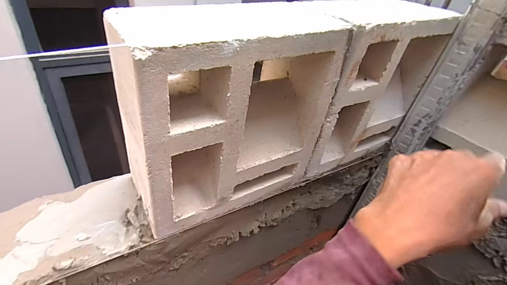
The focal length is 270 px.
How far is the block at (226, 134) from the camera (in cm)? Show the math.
Endpoints: (105, 29), (351, 29)
Actual size ≈ 26.3 cm
Size in the image = 351 - 105 = 246 px
Distance from the camera = focal length × actual size / size in the image = 270 × 26.3 / 246 = 28.9 cm
